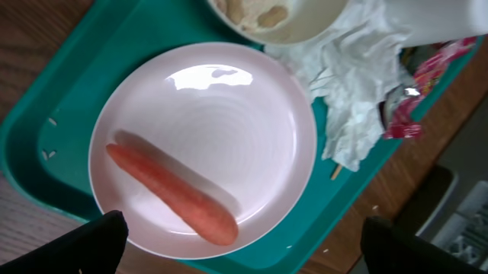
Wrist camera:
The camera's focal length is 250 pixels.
Which is it in the photo: is the small bowl at <313, 14> to the left or to the right of the carrot?
right
Toward the carrot in the image: is the small bowl at <313, 14> moved up or down?
down
